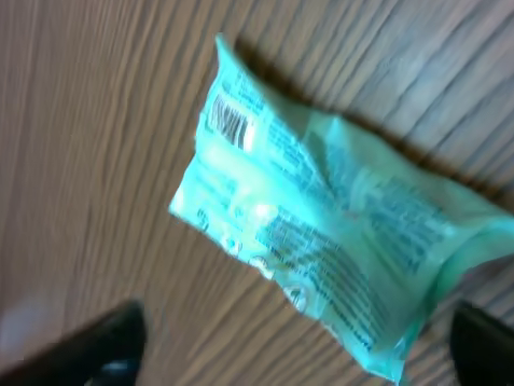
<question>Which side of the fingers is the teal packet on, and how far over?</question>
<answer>Should be 2.0 cm right.</answer>
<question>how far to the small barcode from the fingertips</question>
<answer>Estimated at 7.2 cm.</answer>
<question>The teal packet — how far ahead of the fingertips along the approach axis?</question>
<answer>Approximately 2.6 cm.</answer>
